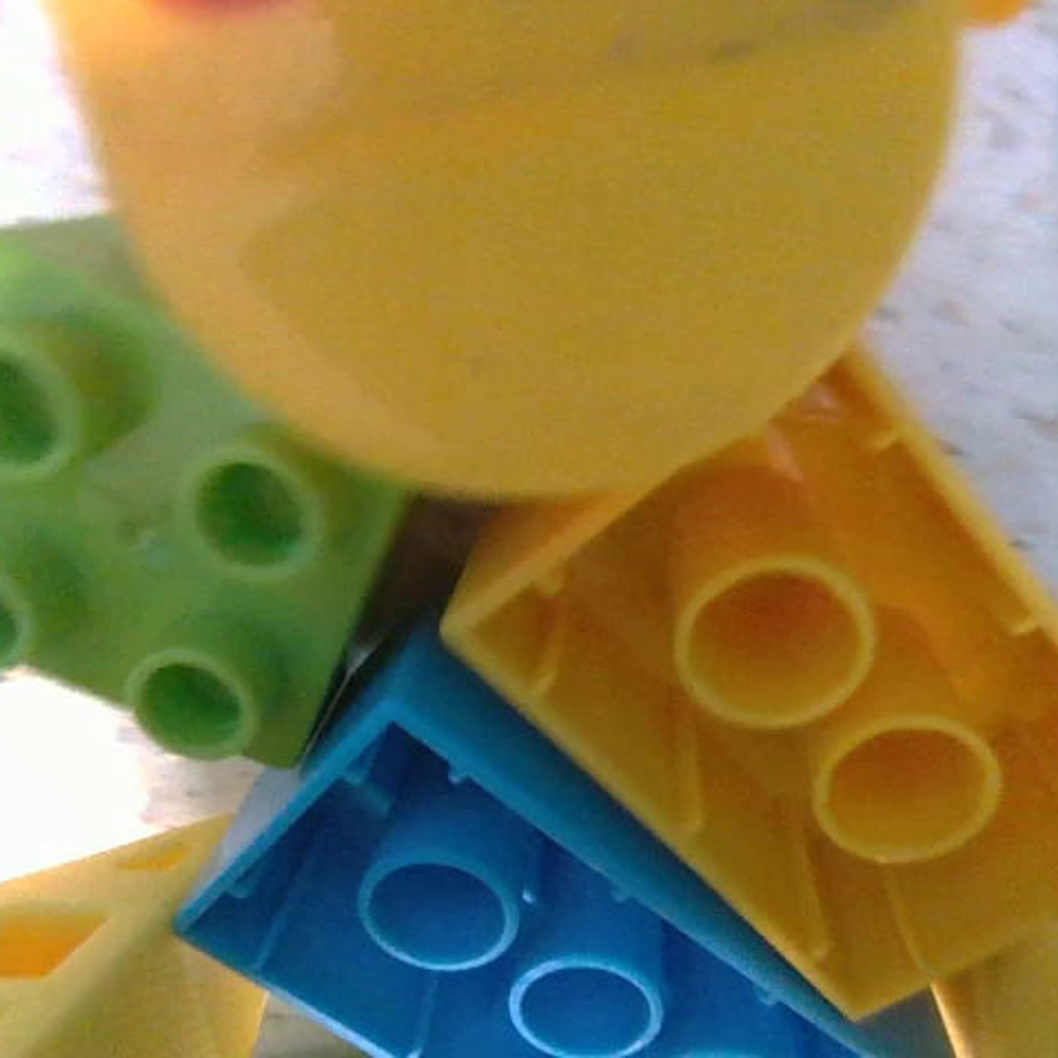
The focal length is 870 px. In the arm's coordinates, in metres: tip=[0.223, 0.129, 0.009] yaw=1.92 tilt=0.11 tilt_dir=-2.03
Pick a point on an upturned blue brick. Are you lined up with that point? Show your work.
Upturned blue brick: pixel (506, 903)
Spot straight below the gripper: (588, 857)
Gap right in the image ~ -0.005 m
Gap up in the image ~ 0.017 m (measured in the arm's xy plane; from this camera angle, the point appears below the landing spot)
Image right, in the arm's axes = (cos(yaw), sin(yaw)) = (cos(1.92), sin(1.92)) = (-0.342, 0.940)
Image up, in the arm's axes = (-sin(yaw), cos(yaw)) = (-0.940, -0.342)
Move = gap right * image right + gap up * image up = -0.005 * (-0.342, 0.940) + 0.017 * (-0.940, -0.342) = (-0.014, -0.011) m
Goal = tip + move = (0.223, 0.129) + (-0.014, -0.011) = (0.209, 0.118) m
Length of the move = sqrt((-0.014)**2 + (-0.011)**2) = 0.018 m
Lined up (within 0.02 m)? 0.018 < 0.02, so yes
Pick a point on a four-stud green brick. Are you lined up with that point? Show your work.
Four-stud green brick: pixel (129, 548)
Spot straight below the gripper: (588, 857)
Gap right in the image ~ -0.030 m
Gap up in the image ~ 0.044 m
Image right, in the arm's axes = (cos(yaw), sin(yaw)) = (cos(1.92), sin(1.92)) = (-0.342, 0.940)
Image up, in the arm's axes = (-sin(yaw), cos(yaw)) = (-0.940, -0.342)
Move = gap right * image right + gap up * image up = -0.030 * (-0.342, 0.940) + 0.044 * (-0.940, -0.342) = (-0.031, -0.043) m
Goal = tip + move = (0.223, 0.129) + (-0.031, -0.043) = (0.192, 0.086) m
Length of the move = sqrt((-0.031)**2 + (-0.043)**2) = 0.053 m
Lined up (within 0.02 m)? 0.053 >= 0.02, so no
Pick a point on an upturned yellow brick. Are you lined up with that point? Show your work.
Upturned yellow brick: pixel (839, 726)
Spot straight below the gripper: (588, 857)
Gap right in the image ~ 0.018 m
Gap up in the image ~ 0.034 m
Image right, in the arm's axes = (cos(yaw), sin(yaw)) = (cos(1.92), sin(1.92)) = (-0.342, 0.940)
Image up, in the arm's axes = (-sin(yaw), cos(yaw)) = (-0.940, -0.342)
Move = gap right * image right + gap up * image up = 0.018 * (-0.342, 0.940) + 0.034 * (-0.940, -0.342) = (-0.038, 0.005) m
Goal = tip + move = (0.223, 0.129) + (-0.038, 0.005) = (0.185, 0.134) m
Length of the move = sqrt((-0.038)**2 + 0.005**2) = 0.038 m
Lined up (within 0.02 m)? 0.038 >= 0.02, so no
